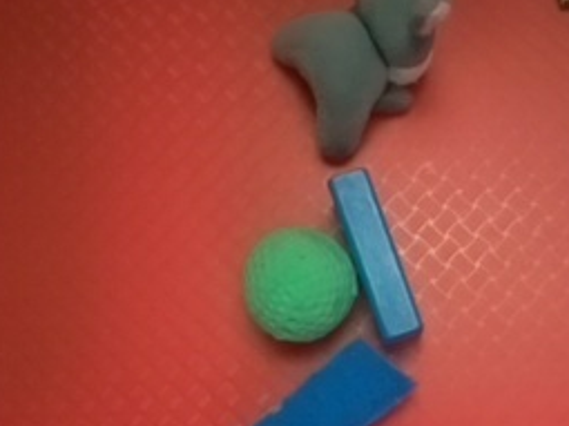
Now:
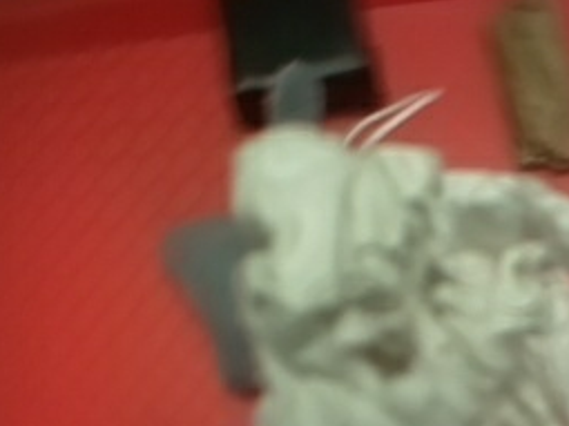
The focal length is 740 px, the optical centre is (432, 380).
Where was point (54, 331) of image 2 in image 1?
[180, 102]
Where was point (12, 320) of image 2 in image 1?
[145, 91]
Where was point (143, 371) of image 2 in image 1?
[252, 139]
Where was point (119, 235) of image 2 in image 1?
[237, 31]
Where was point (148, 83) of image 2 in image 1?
out of view
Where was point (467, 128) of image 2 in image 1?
out of view
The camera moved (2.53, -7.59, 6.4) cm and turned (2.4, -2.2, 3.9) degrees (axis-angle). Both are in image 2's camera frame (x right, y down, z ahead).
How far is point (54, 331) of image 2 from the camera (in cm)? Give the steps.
In image 1: (180, 102)
Lens distortion: too large to triangulate
Depth by eye ≈ 23.4 cm
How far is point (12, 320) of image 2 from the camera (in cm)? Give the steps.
In image 1: (145, 91)
Lens distortion: too large to triangulate
Depth by eye ≈ 23.4 cm
